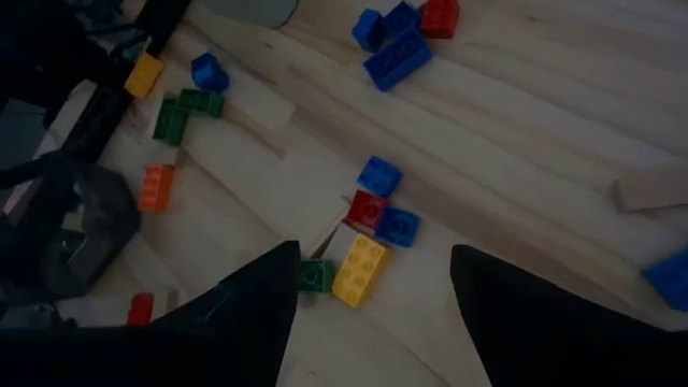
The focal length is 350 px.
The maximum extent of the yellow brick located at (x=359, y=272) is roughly 6.3 cm.
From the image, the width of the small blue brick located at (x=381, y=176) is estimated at 3.5 cm.
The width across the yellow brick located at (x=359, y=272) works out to 3.4 cm.
